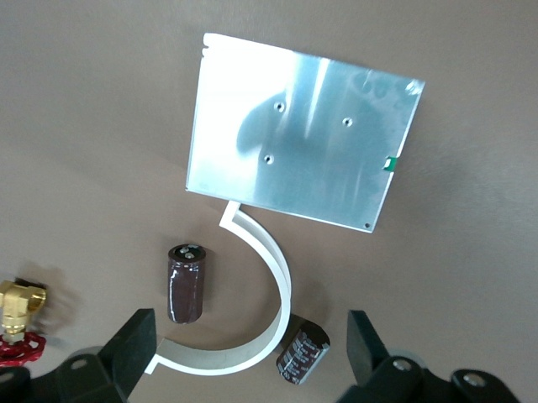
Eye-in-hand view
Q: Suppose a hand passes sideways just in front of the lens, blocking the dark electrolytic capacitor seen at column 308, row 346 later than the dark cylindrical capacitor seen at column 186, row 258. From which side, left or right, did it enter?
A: Left.
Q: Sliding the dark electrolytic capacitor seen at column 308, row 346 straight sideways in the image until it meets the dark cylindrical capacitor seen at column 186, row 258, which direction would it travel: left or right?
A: Left.
